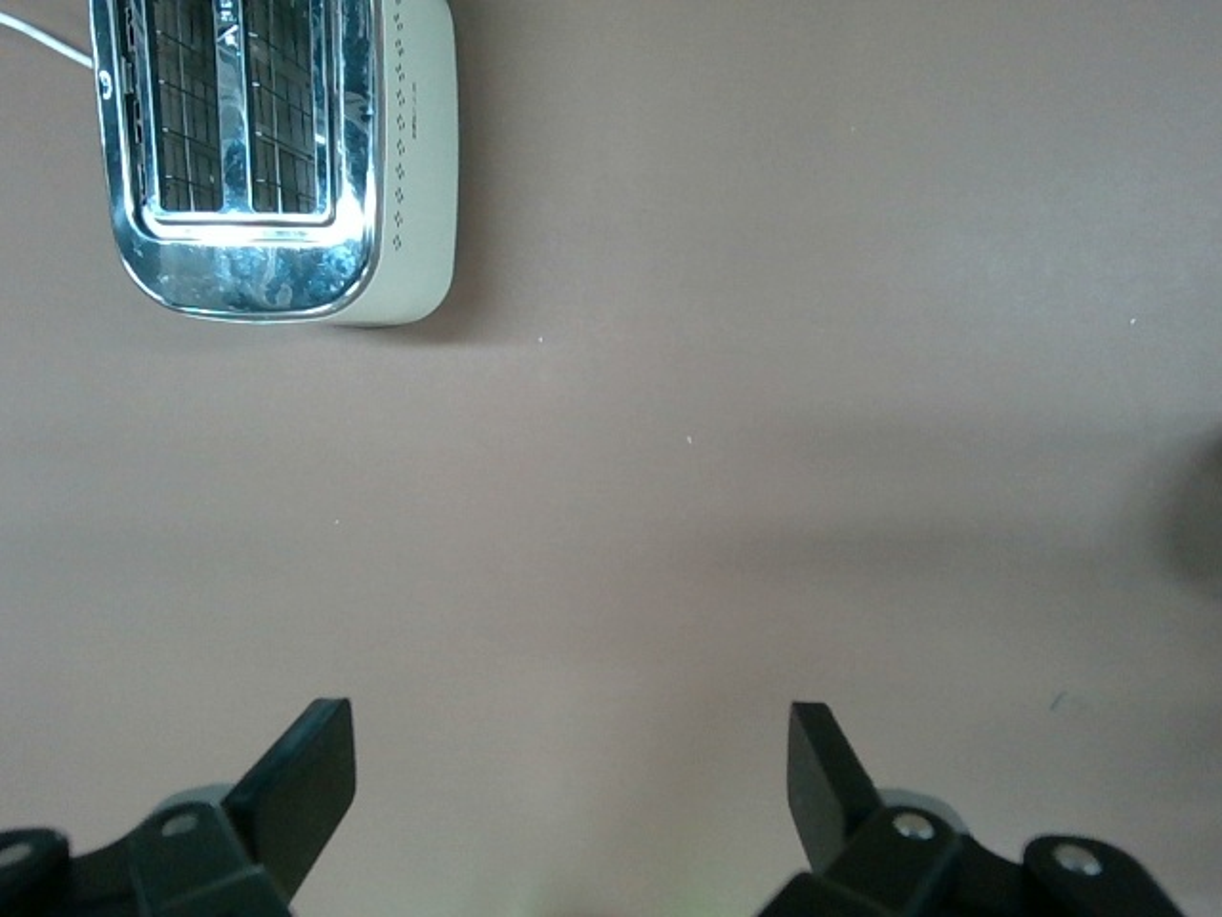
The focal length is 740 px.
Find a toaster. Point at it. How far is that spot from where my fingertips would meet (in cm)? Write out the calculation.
Where the fingertips would meet: at (570, 746), depth ≈ 16.4 cm
Toaster: at (281, 132), depth ≈ 43.3 cm
Forward = object depth − fingertip depth = 43.3 − 16.4 = 26.9 cm
Right of the fingertips ≈ -18.8 cm
Down from the fingertips ≈ -25.9 cm
Straight-line distance = √(forward² + right² + down²) = √(26.9² + (-18.8)² + (-25.9)²) = 41.8 cm
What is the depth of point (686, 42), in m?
0.532
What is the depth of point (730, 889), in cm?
64.4
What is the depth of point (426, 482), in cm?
59.8
